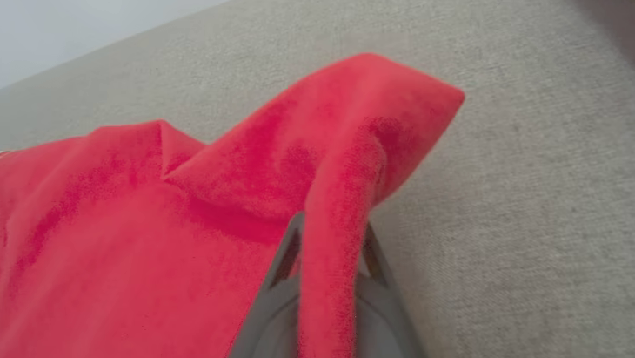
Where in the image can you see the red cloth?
(326, 215)

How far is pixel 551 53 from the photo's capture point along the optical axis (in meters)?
0.168

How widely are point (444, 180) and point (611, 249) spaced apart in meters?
0.055

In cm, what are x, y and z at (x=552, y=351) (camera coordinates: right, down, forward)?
(6.3, 4.6, 10.9)

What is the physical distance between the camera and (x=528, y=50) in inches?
6.82

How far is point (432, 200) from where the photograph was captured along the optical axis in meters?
0.146

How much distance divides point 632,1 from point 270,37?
0.602 ft

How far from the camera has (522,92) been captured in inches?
6.30

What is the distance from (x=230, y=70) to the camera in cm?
24.1

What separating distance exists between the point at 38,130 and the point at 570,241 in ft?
0.990

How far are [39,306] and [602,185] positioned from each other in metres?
0.195

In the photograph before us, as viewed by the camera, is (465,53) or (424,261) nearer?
(424,261)

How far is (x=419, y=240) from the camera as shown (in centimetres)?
13.9

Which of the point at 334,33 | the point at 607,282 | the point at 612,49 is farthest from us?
the point at 334,33

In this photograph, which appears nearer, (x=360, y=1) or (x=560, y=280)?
(x=560, y=280)

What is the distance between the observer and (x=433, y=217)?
14.3 centimetres

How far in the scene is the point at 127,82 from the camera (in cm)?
27.8

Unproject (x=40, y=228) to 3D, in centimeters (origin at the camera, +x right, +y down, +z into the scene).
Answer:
(-11.0, 2.0, 17.4)
